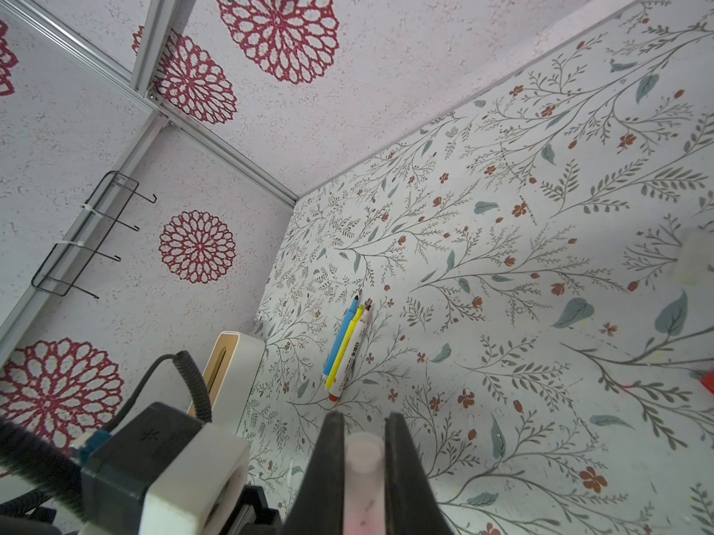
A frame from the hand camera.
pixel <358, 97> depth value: 580 millimetres
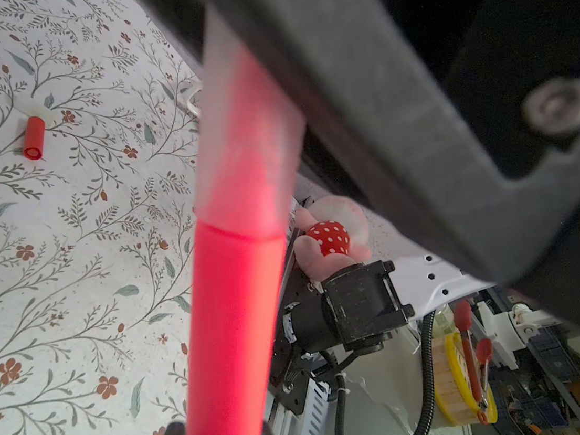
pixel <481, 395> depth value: 733 millimetres
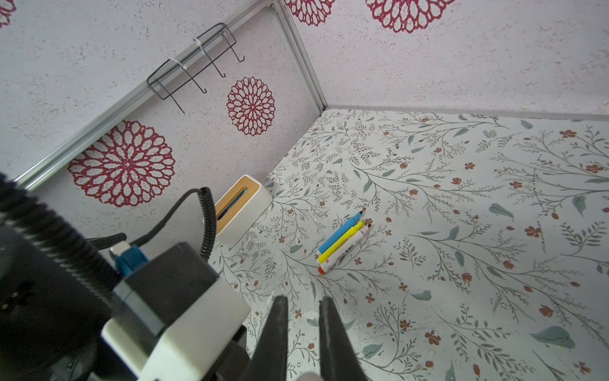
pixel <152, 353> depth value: 82 millimetres
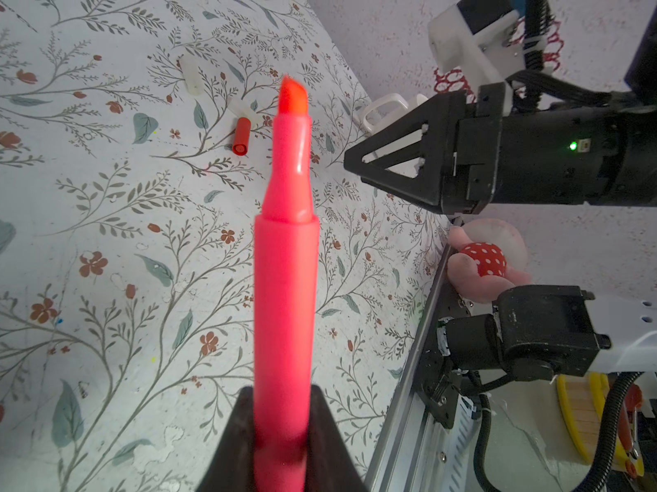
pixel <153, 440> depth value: 159 millimetres
